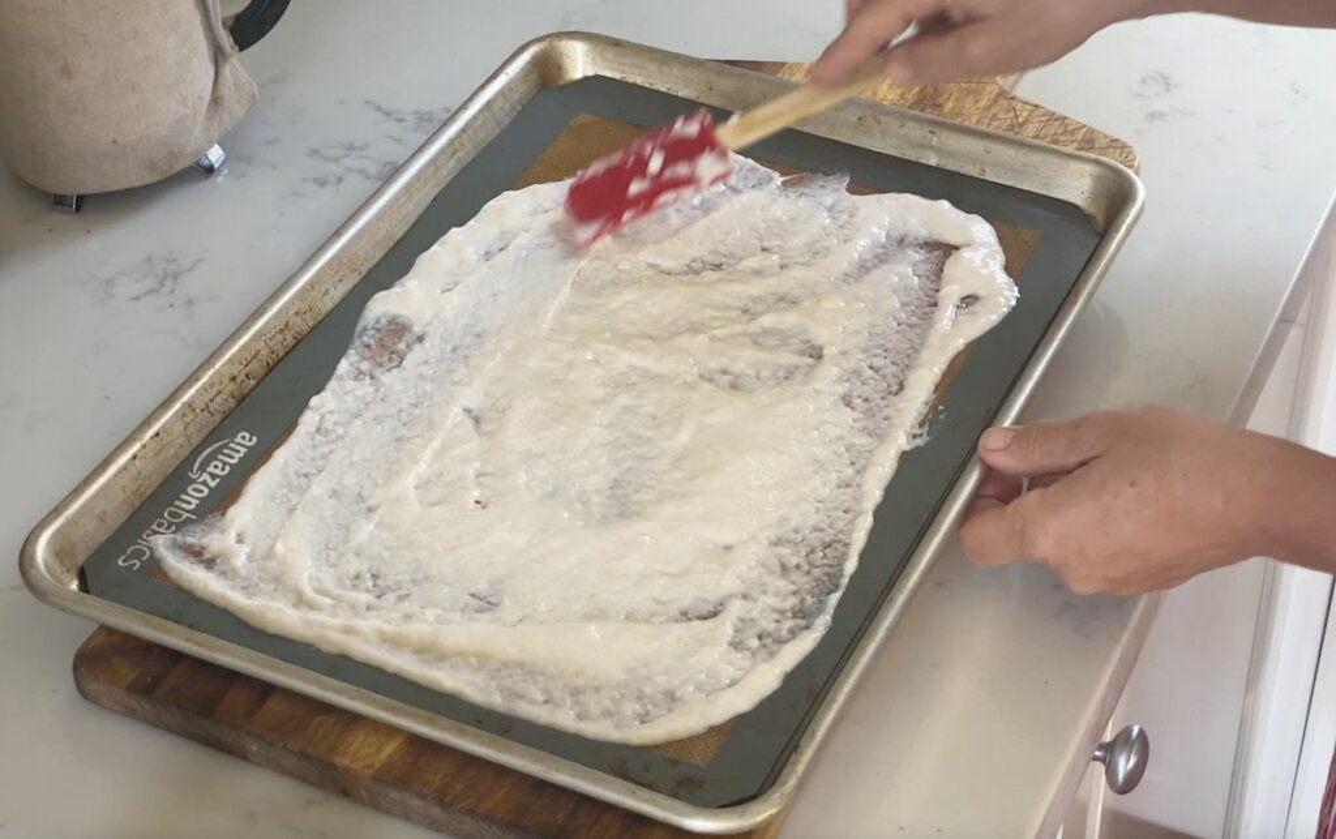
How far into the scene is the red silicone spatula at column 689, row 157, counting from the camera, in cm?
About 114.5 centimeters
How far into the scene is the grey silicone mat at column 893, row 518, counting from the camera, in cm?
About 100.4 centimeters
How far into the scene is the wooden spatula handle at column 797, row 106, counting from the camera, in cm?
About 109.3 centimeters
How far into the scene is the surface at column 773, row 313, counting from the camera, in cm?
About 110.6 centimeters
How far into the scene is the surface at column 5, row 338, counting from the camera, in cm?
About 113.7 centimeters
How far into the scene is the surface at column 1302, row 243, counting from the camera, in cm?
About 118.1 centimeters
